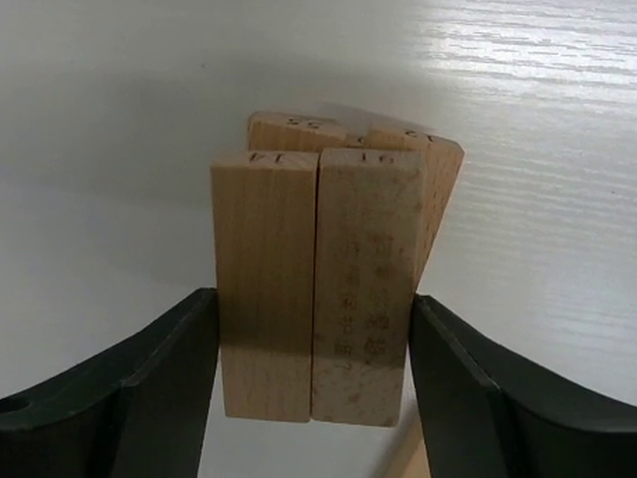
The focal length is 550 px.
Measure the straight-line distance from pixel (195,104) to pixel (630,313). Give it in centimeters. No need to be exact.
16

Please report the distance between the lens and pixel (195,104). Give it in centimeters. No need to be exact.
17

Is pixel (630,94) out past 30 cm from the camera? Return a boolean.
False

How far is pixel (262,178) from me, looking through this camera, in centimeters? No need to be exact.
13

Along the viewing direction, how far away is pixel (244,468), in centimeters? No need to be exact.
22

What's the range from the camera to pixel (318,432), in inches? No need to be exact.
8

